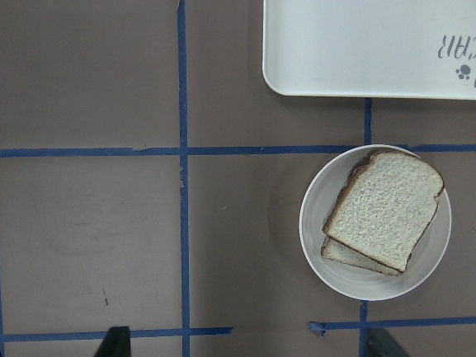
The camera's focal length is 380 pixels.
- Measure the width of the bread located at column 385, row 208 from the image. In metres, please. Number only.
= 0.104
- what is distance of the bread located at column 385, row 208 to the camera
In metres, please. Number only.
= 0.464
